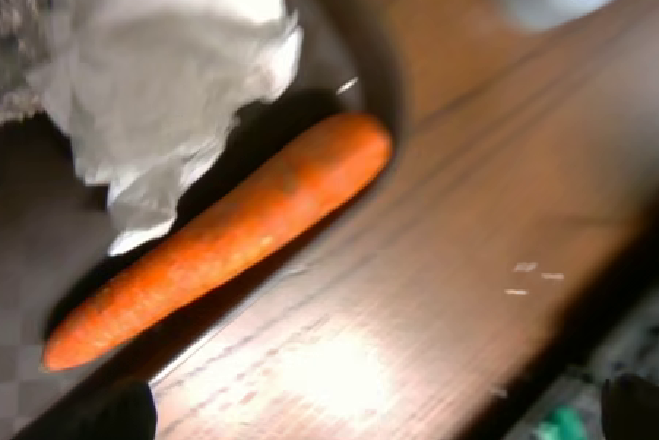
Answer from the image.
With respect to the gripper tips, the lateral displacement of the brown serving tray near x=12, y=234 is 0.116 metres left.
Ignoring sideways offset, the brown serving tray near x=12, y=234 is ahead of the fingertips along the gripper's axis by 0.063 metres.
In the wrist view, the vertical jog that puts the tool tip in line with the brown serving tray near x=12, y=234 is 0.006 metres up.
